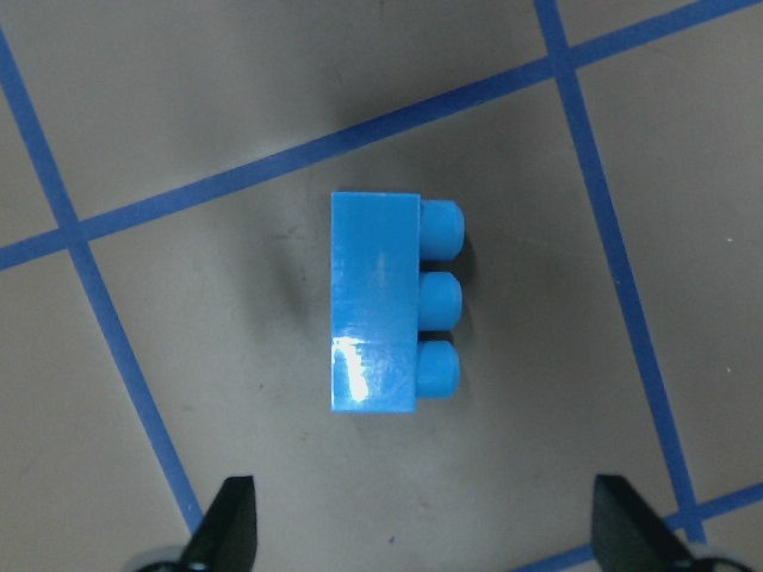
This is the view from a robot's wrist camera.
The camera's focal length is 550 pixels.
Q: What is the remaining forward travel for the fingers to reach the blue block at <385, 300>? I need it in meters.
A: roughly 0.08 m
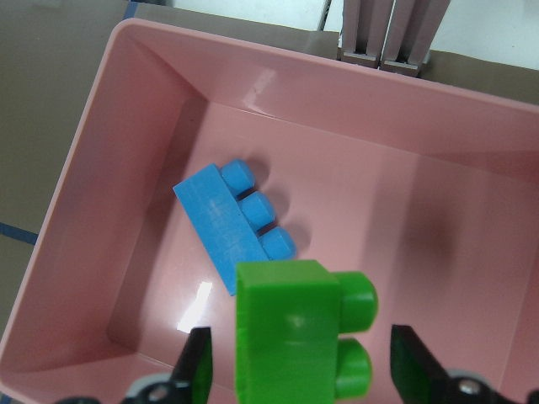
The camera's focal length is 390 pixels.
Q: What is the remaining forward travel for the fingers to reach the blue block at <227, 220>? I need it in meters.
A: roughly 0.13 m
